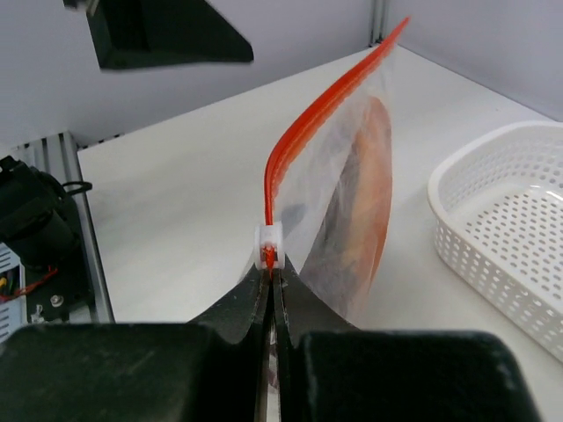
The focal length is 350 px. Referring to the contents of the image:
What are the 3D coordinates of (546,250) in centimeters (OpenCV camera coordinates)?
(29.6, 4.0, 38.0)

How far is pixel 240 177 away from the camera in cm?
51.7

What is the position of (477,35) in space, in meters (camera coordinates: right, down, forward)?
(0.355, -0.324, 0.617)

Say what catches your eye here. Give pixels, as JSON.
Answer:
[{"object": "orange-red zip strip", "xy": [295, 132]}, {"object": "small white slider", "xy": [268, 244]}]

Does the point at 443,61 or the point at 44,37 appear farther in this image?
the point at 443,61

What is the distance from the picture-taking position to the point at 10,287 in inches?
16.36

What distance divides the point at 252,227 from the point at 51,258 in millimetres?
245

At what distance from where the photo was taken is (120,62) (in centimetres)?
16.0

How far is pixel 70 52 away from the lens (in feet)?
1.874

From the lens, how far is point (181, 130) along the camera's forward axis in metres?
0.616

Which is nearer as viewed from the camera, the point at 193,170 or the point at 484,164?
the point at 484,164

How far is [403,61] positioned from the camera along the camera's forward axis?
0.718m

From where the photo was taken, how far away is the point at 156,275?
1.350 ft

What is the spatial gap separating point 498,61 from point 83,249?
2.400 feet

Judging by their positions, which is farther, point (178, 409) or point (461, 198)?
point (461, 198)

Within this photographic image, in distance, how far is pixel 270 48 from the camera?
2.396 ft

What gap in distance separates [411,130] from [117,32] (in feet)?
1.637

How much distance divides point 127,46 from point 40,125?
60.0cm
